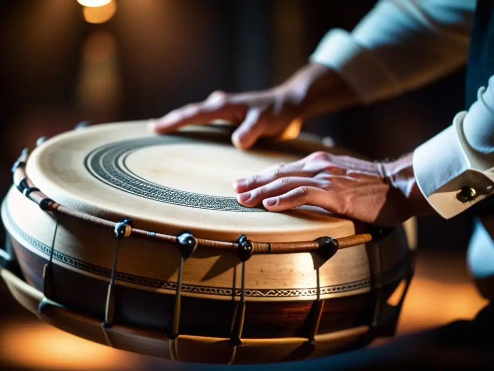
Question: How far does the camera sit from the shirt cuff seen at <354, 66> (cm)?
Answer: 88.7

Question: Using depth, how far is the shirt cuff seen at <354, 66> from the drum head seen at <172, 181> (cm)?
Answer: 29.9

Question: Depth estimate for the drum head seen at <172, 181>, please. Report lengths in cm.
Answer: 68.9

